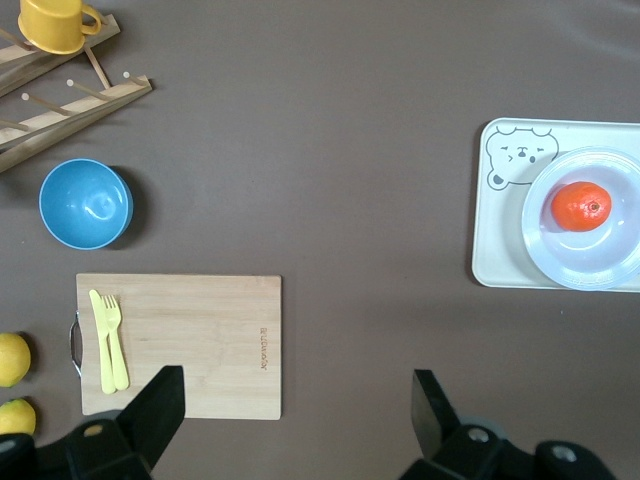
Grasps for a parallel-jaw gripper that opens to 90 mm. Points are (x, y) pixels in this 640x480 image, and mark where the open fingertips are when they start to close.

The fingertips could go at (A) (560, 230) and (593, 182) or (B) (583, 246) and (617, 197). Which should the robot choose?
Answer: A

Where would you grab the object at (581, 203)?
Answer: [[577, 235], [578, 177]]

